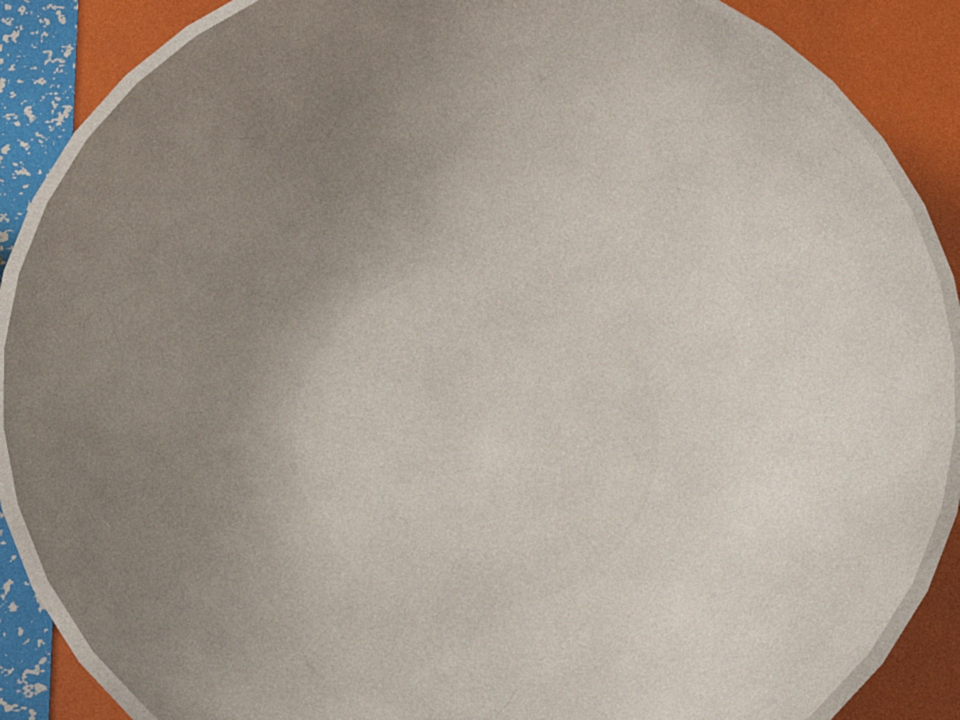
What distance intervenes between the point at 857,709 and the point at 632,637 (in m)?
0.049

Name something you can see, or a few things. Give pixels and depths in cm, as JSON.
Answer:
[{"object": "bowl", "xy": [479, 371], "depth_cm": 40.8}]

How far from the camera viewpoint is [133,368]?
389 mm

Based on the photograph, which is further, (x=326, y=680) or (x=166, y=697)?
(x=326, y=680)

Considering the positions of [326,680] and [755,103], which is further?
[755,103]

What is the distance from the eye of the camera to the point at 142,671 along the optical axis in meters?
0.346

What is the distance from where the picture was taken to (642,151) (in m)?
0.413

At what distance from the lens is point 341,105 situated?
0.410 metres

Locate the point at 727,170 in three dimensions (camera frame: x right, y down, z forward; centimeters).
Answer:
(5.4, -4.1, 40.5)

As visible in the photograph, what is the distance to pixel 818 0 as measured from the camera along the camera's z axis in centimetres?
45.0

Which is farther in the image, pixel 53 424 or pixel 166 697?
pixel 53 424

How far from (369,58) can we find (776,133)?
0.295 ft

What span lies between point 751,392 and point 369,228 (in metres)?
0.092

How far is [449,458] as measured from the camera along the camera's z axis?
400 millimetres

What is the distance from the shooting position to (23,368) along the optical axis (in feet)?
1.192

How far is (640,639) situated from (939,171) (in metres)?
0.136

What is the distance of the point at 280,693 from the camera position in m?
0.364

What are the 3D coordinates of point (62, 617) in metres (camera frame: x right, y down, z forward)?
(-0.076, 0.047, 0.339)
